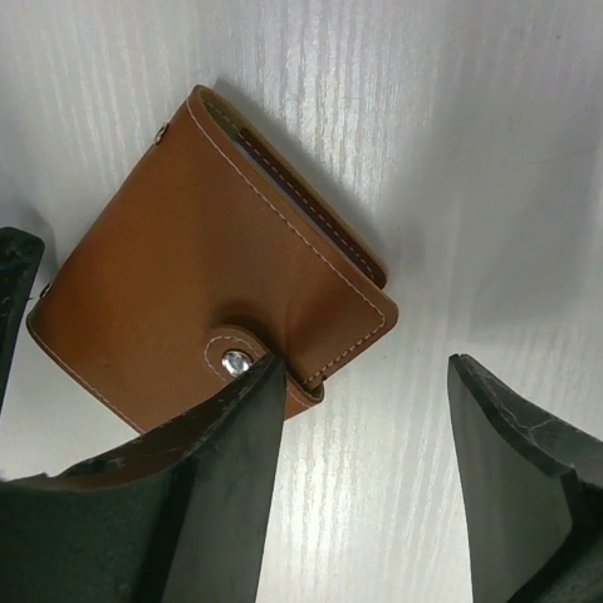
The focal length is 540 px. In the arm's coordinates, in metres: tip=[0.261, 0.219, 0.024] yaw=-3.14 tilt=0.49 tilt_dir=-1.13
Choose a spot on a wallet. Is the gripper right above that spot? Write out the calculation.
Wallet: pixel (219, 270)
Spot straight below the gripper: (367, 357)
Gap right in the picture ≈ -0.042 m
Gap up in the picture ≈ 0.023 m
Picture right, in the arm's axes = (cos(yaw), sin(yaw)) = (cos(-3.14), sin(-3.14)) = (-1.000, -0.002)
Picture up, in the arm's axes = (-sin(yaw), cos(yaw)) = (0.002, -1.000)
Move = gap right · picture right + gap up · picture up = -0.042 · (-1.000, -0.002) + 0.023 · (0.002, -1.000) = (0.042, -0.023) m
Target = tip + move = (0.261, 0.219) + (0.042, -0.023) = (0.303, 0.196) m
Distance to move = √(0.042² + (-0.023)²) = 0.048 m
Lined up (within 0.02 m)? 0.048 ≥ 0.02, so no
